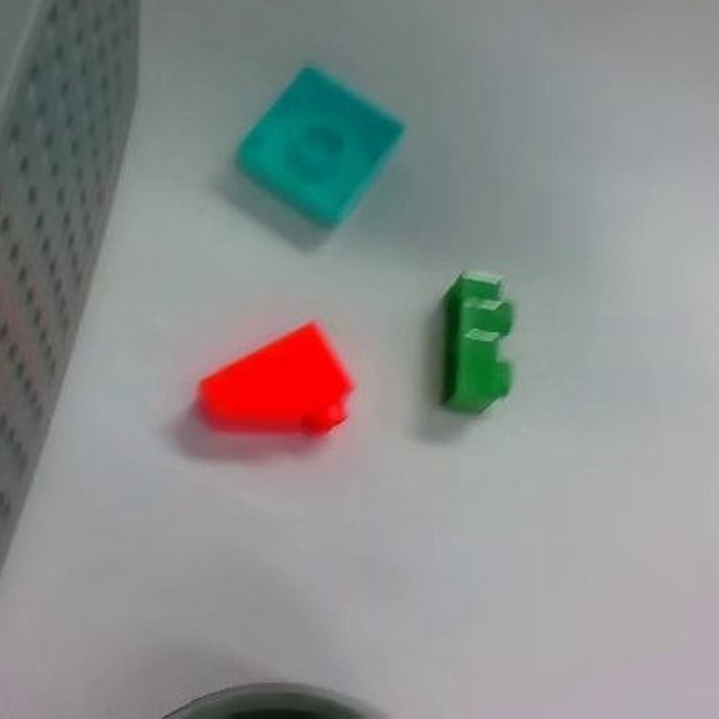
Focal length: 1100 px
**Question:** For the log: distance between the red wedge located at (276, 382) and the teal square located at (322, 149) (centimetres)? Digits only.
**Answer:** 6.5

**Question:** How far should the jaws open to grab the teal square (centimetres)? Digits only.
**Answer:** 3.3

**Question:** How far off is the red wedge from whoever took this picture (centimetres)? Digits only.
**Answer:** 25.5

